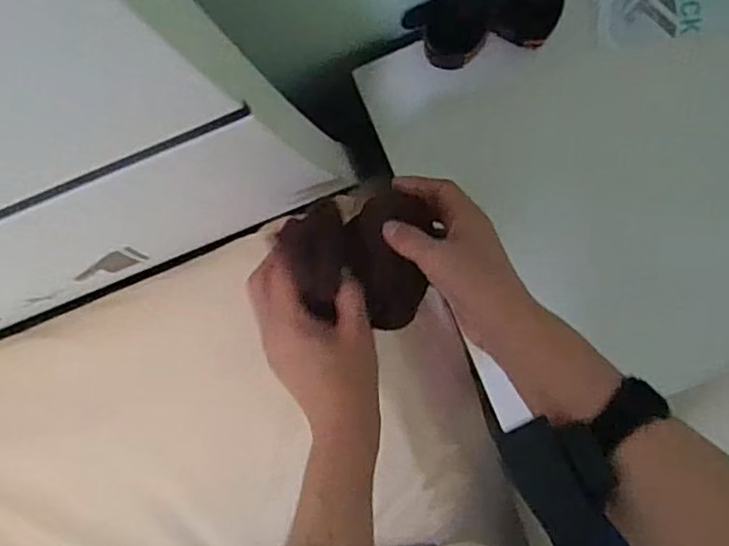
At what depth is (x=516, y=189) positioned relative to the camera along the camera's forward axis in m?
0.61

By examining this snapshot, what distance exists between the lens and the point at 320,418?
40.2cm

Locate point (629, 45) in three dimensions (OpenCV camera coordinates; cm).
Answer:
(24.0, -20.6, 52.8)

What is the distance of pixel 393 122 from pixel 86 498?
0.48m

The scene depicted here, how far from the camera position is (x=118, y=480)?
0.65 meters

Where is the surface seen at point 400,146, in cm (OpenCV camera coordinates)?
(3.4, -11.8, 56.2)

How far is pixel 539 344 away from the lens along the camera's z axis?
1.133ft

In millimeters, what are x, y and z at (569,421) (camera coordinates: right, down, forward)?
(114, 81, 333)

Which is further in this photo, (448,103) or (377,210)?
(448,103)

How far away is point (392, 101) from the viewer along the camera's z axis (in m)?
0.55

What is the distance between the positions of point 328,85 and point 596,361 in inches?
14.28

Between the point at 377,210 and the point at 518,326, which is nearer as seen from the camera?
the point at 518,326

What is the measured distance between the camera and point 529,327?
1.147ft

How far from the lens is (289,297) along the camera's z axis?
0.41m

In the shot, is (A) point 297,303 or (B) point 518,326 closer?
(B) point 518,326

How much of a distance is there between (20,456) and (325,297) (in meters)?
0.42

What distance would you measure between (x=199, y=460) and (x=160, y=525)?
0.07 metres

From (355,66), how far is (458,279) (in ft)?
0.87

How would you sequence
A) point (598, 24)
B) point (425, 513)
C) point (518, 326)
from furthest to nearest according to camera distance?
1. point (425, 513)
2. point (598, 24)
3. point (518, 326)

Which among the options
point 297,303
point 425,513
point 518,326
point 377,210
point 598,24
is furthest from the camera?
point 425,513

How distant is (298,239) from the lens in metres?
0.42

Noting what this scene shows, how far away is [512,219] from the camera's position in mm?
618

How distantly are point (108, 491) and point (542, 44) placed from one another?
603mm
